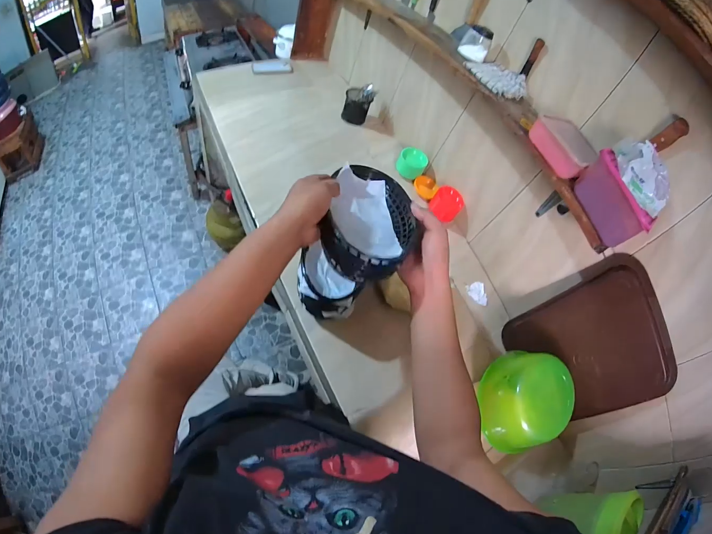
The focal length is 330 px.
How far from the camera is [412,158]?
894mm

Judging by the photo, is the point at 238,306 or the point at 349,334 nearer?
the point at 238,306

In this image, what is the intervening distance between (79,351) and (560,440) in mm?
1948

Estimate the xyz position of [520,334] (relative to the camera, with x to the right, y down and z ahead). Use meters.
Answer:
(0.400, 0.154, 0.702)

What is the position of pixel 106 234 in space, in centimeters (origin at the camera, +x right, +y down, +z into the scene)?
(-132.8, -20.5, 137.0)

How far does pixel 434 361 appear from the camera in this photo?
0.419 metres

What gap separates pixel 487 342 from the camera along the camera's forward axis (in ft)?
2.494

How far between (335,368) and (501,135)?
0.641 m

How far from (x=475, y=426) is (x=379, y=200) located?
40.0 cm

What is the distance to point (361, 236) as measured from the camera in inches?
19.19

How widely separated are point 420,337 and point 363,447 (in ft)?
0.594

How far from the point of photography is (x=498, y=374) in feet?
1.877

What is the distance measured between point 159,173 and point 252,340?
1.197 metres

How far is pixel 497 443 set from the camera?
1.675 feet

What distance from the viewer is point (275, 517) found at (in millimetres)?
180

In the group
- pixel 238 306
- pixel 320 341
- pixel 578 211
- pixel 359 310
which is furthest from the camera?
pixel 359 310

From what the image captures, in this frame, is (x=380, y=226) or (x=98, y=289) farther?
(x=98, y=289)

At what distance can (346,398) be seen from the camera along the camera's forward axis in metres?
0.614

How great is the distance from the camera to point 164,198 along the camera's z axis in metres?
1.601

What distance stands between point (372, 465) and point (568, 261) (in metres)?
0.600

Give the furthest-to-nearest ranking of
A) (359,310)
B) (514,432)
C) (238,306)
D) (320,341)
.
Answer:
(359,310), (320,341), (514,432), (238,306)

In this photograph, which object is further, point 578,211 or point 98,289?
point 98,289

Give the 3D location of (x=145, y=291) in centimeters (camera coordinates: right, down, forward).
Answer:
(-101.0, 10.7, 133.3)
